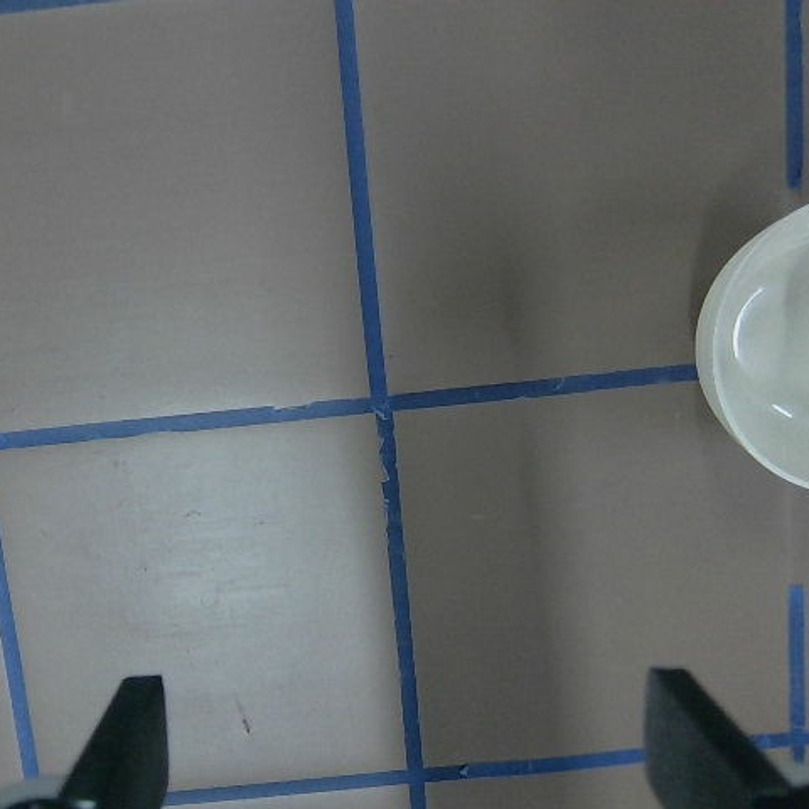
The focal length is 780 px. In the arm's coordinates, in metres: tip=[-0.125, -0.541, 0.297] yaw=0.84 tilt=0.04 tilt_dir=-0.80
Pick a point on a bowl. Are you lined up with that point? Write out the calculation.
Bowl: at (786, 319)
Where the gripper would land: (362, 430)
Offset right in the image ≈ 0.241 m
Offset up in the image ≈ 0.063 m
Image right, in the arm's axes = (cos(yaw), sin(yaw)) = (cos(0.84), sin(0.84)) = (0.667, 0.745)
Image up, in the arm's axes = (-sin(yaw), cos(yaw)) = (-0.745, 0.667)
Move = offset right × image right + offset up × image up = 0.241 × (0.667, 0.745) + 0.063 × (-0.745, 0.667) = (0.114, 0.222) m
Target = tip + move = (-0.125, -0.541) + (0.114, 0.222) = (-0.011, -0.319) m
Distance to move = √(0.114² + 0.222²) = 0.250 m
Lined up (within 0.02 m)? 0.250 ≥ 0.02, so no
